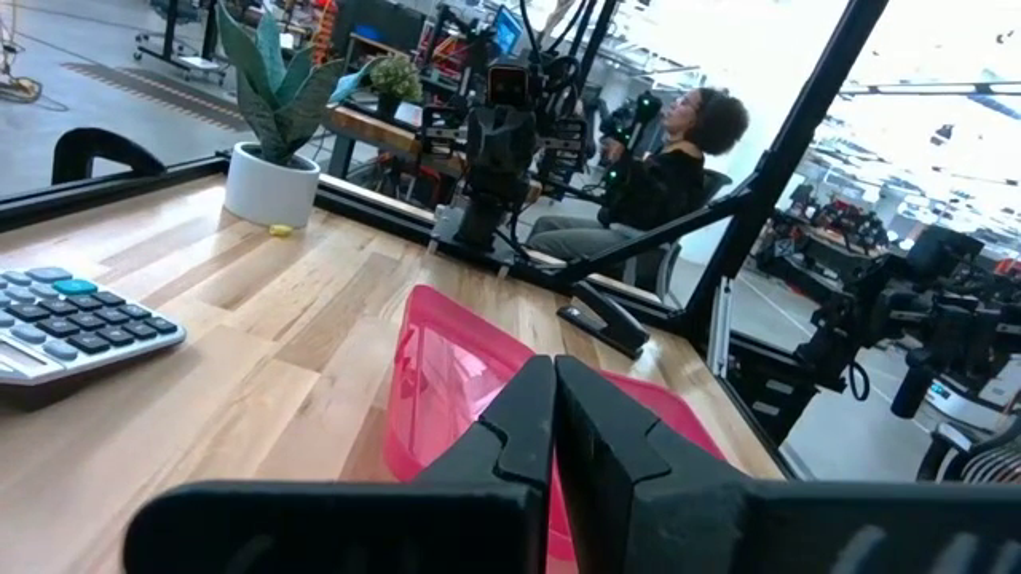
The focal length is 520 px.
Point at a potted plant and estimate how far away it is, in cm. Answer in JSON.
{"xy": [394, 72], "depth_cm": 191.7}
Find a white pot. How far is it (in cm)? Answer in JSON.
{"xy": [272, 190], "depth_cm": 61.0}
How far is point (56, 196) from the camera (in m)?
0.469
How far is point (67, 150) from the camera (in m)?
0.559
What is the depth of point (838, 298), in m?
0.839
